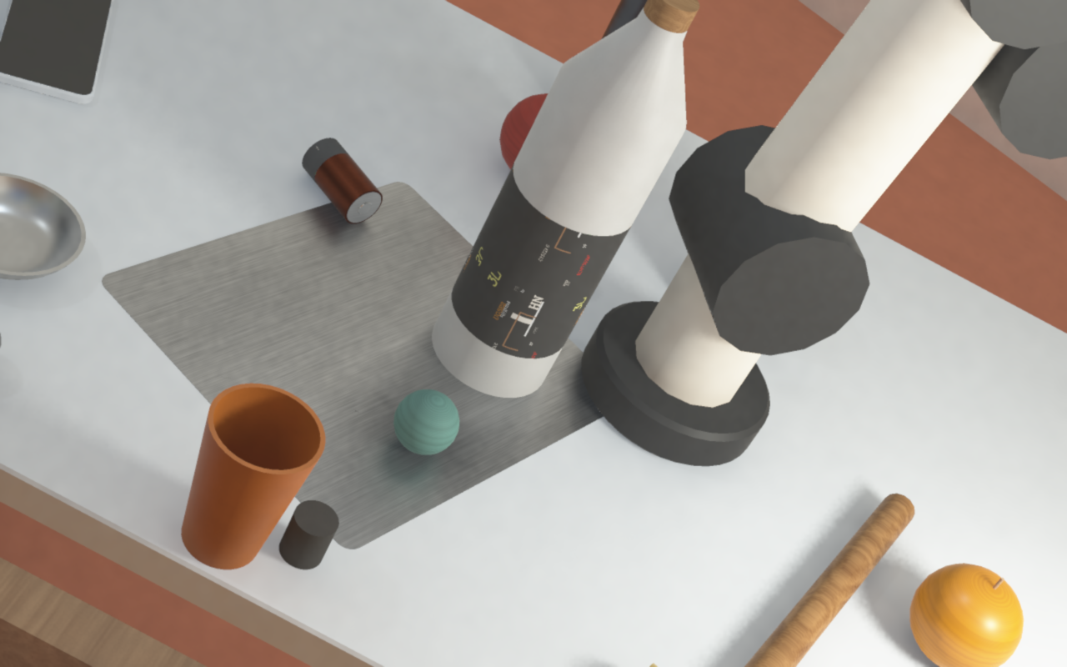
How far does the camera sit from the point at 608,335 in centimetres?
119.8

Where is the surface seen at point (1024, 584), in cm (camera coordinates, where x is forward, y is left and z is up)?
(123.9, -36.7, -18.8)

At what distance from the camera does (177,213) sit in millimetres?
1165

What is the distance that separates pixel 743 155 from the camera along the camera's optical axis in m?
1.116

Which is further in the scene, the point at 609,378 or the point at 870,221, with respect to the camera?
the point at 870,221

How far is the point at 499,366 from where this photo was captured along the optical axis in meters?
1.138

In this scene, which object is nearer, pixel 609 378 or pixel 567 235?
pixel 567 235

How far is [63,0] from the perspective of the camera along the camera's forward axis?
127.9cm

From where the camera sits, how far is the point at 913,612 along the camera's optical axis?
112.5 cm

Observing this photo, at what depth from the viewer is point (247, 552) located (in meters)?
0.949

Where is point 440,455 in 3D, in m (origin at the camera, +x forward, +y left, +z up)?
(1.093, 0.061, -0.081)

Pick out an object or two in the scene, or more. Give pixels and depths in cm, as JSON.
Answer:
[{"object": "battery", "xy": [342, 180], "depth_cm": 121.9}, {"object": "ball", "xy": [426, 422], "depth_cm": 105.8}]

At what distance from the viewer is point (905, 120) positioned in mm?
1025

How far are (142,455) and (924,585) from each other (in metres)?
0.526

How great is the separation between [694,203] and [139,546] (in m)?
0.431

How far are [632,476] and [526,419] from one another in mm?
84

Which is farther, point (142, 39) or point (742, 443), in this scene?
point (142, 39)

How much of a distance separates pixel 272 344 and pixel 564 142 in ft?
0.798
